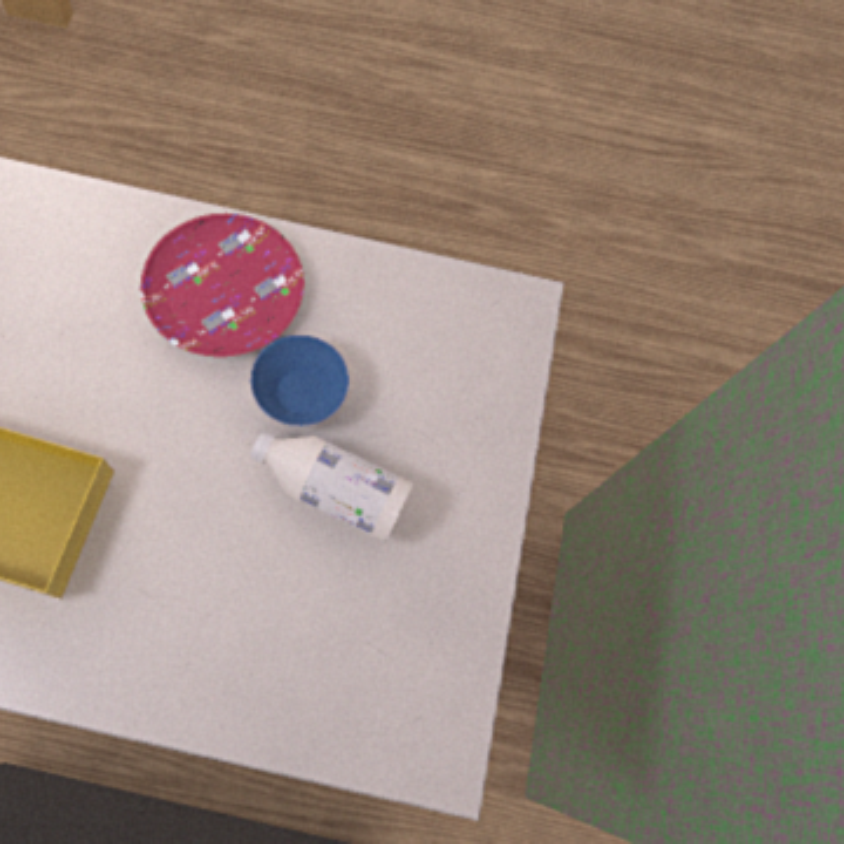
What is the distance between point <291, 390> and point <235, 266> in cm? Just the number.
15.8

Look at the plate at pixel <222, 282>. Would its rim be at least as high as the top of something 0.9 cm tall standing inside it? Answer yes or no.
yes

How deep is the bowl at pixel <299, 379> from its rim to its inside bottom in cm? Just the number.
3.3

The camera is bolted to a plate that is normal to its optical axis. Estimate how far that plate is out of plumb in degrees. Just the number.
69

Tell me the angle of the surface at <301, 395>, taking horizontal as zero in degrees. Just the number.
0

